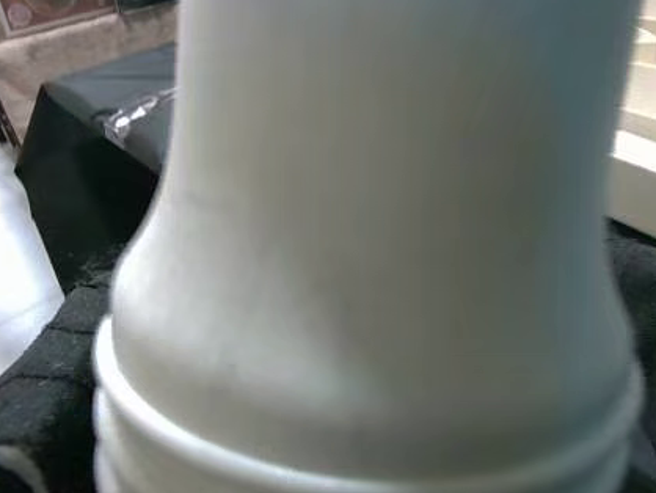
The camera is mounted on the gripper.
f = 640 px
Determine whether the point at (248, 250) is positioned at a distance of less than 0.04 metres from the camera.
no
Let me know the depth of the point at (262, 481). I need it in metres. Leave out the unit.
0.066
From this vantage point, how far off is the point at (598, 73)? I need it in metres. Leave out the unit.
0.060
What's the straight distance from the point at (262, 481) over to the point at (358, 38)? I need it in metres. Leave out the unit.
0.045
